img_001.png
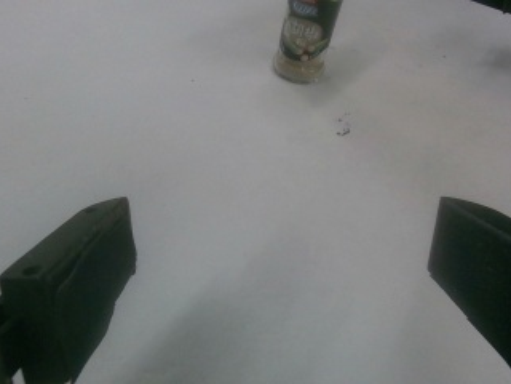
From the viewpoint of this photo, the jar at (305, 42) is twenty-five centimetres away.
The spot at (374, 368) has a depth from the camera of thirteen centimetres.
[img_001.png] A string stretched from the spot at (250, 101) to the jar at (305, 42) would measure six centimetres.
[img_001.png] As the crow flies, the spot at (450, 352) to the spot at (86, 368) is fourteen centimetres.
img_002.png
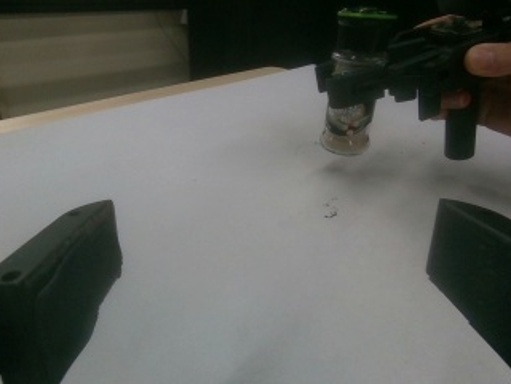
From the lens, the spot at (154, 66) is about one hundred sixty-nine centimetres away.
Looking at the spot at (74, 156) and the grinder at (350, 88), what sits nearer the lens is the grinder at (350, 88).
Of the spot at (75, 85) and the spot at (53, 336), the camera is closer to the spot at (53, 336).
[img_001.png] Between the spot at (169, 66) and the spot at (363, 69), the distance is seventeen centimetres.
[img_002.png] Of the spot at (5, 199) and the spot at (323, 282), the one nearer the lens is the spot at (323, 282).
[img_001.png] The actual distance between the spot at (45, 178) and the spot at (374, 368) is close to seventeen centimetres.
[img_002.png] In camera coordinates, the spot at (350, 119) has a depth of twenty-eight centimetres.
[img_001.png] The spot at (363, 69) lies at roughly thirty-one centimetres from the camera.
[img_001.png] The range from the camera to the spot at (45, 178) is seventeen centimetres.
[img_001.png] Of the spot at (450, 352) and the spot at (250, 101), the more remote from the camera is the spot at (250, 101).
